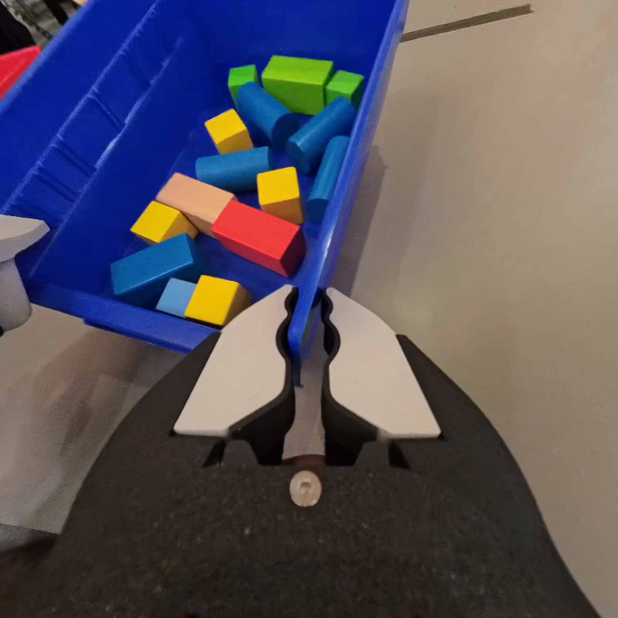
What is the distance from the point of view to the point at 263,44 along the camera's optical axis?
237mm

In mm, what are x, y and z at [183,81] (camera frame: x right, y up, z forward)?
(-118, 214, 244)

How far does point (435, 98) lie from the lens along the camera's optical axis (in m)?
0.297

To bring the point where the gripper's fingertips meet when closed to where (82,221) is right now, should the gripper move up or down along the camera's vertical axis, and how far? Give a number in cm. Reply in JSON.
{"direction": "up", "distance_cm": 5.6}

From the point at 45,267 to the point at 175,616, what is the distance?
228 mm

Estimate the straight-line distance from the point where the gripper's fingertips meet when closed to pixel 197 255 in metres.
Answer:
0.104

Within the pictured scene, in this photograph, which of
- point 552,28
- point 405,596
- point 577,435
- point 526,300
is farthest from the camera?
point 552,28

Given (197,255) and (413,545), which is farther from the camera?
(197,255)

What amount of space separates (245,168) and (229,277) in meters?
0.090

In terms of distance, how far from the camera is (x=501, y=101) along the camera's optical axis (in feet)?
0.899

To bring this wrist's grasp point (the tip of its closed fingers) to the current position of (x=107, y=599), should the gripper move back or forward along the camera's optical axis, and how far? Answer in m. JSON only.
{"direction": "back", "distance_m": 0.106}

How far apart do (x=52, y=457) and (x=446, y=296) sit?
322 millimetres

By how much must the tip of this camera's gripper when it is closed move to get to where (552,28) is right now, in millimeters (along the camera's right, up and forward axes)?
(293, 327, 168)

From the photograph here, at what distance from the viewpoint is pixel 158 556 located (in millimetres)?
41

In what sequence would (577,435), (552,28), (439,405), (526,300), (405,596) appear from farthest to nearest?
(552,28), (526,300), (577,435), (439,405), (405,596)

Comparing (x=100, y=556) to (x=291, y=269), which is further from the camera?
(x=291, y=269)

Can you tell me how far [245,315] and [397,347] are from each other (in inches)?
2.31

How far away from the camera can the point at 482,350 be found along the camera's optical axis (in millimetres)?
173

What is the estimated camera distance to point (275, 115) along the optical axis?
0.217 m

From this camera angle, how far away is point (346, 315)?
103 mm

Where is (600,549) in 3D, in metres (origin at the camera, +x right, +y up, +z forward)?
(0.140, -0.115, 0.124)

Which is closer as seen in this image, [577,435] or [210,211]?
[577,435]

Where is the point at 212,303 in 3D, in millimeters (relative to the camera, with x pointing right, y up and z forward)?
(-64, 4, 170)

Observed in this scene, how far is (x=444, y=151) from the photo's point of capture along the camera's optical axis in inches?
10.18

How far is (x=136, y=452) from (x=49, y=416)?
0.241m

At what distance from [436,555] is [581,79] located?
43.7 cm

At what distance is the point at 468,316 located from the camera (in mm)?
184
